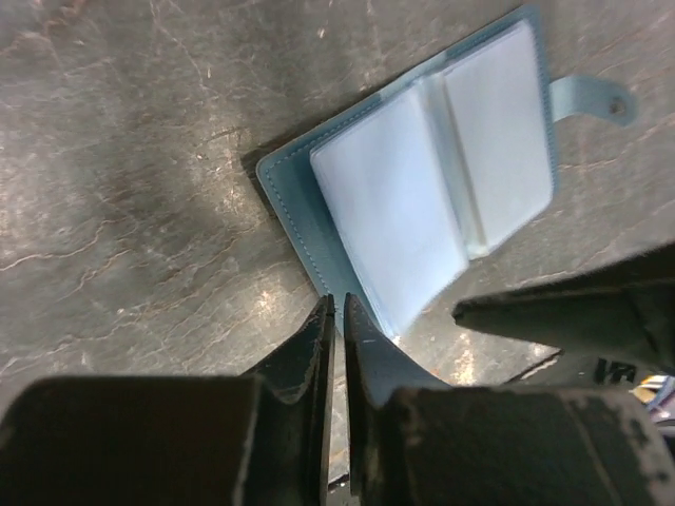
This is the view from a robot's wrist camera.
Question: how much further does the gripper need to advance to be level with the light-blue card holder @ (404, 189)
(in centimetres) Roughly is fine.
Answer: That'd be 6 centimetres.

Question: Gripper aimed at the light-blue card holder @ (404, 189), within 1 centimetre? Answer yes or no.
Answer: No.

